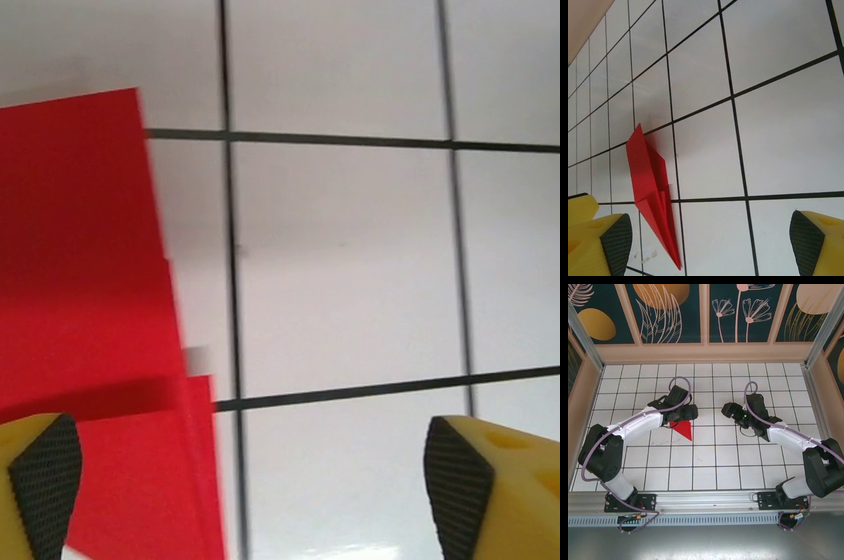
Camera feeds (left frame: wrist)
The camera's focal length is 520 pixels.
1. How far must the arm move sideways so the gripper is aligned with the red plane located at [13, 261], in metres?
0.08 m to the left, more or less.
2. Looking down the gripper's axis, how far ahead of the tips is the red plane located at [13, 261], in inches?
3 in from the fingertips.
